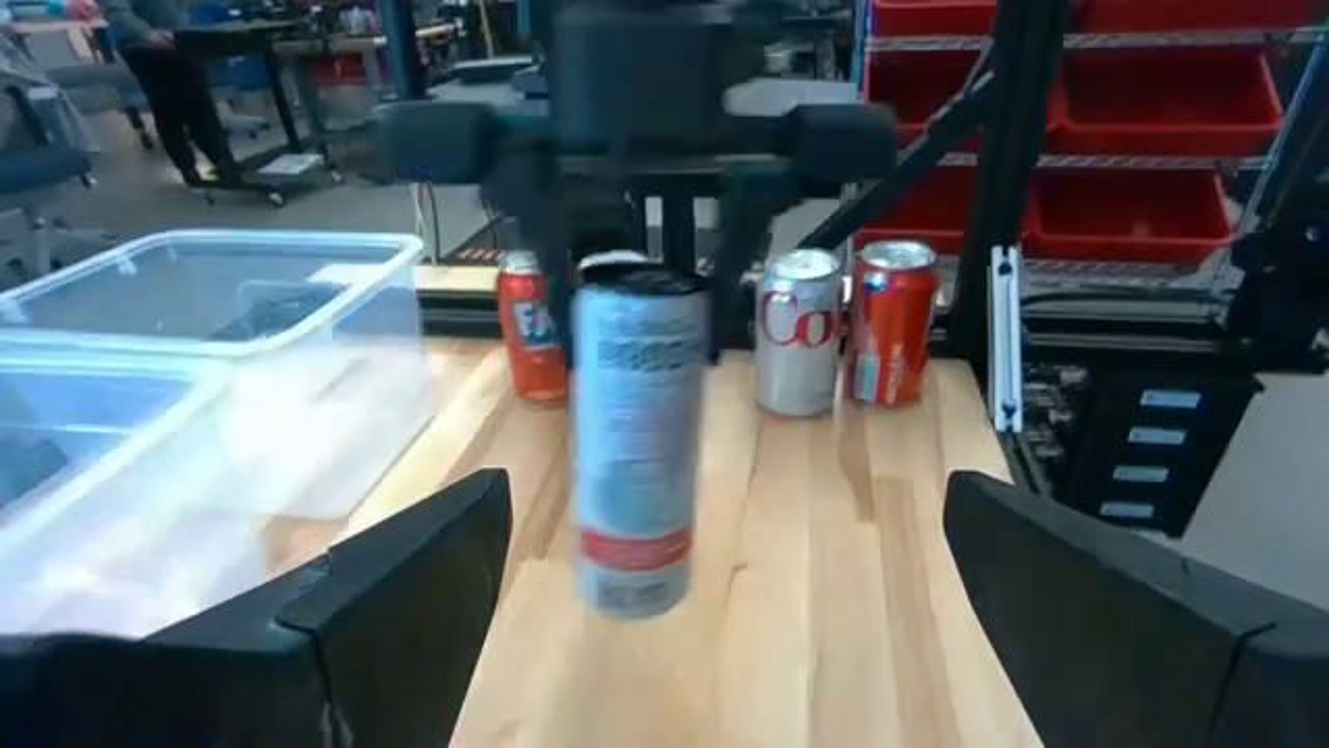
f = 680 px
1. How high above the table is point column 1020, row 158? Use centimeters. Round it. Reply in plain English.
Point column 1020, row 158 is 17 cm above the table.
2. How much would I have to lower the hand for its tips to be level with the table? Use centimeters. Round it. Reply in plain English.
The tool tip's height over the table is 25 cm.
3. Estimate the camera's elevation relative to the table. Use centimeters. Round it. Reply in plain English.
The camera is 32 cm above the table.
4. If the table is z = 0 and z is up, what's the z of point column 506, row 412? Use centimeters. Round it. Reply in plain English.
Measured up from the table, point column 506, row 412 is at 0 cm.
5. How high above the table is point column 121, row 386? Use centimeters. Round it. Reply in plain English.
Point column 121, row 386 is 13 cm above the table.
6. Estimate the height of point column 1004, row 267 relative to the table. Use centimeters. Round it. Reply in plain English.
Relative to the table, the height of point column 1004, row 267 is 9 cm.
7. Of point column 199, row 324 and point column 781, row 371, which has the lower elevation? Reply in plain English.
Of point column 199, row 324 and point column 781, row 371, point column 781, row 371 is lower.
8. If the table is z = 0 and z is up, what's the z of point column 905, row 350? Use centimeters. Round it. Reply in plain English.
Point column 905, row 350 is 5 cm above the table.
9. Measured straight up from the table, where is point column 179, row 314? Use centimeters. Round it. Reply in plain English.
Relative to the table, the height of point column 179, row 314 is 9 cm.
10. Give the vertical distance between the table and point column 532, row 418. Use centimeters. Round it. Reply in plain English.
Measured up from the table, point column 532, row 418 is at 0 cm.
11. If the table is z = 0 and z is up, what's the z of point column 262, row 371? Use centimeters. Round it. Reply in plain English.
Measured up from the table, point column 262, row 371 is at 14 cm.
